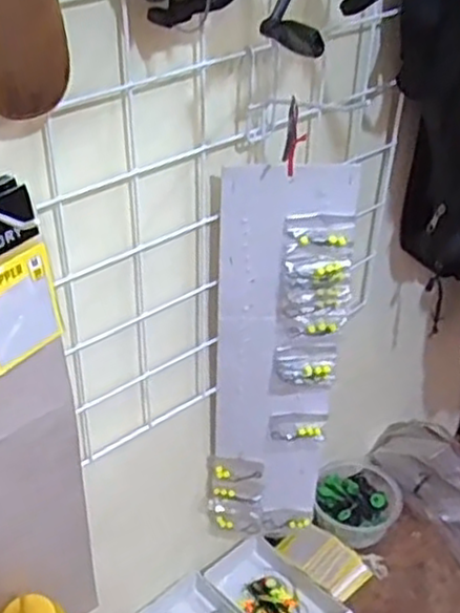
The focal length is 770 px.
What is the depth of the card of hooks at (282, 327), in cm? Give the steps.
Endpoints: (282, 167), (266, 533)
Physical size ≈ 31.5 cm
Size in pixels = √((282 − 266)² + (533 − 167)²) = 366 px
Depth = focal length × physical size ÷ size in pixels = 770 × 31.5 ÷ 366 = 66.3 cm
